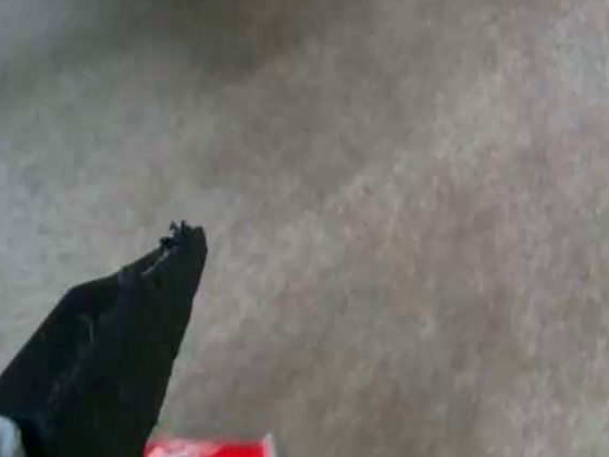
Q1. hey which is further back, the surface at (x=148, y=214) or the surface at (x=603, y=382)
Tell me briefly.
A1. That's the surface at (x=148, y=214).

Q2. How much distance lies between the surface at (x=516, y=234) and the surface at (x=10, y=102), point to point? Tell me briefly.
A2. Just about 350 mm.

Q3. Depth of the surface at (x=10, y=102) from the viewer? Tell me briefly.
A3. Looks like 395 mm.

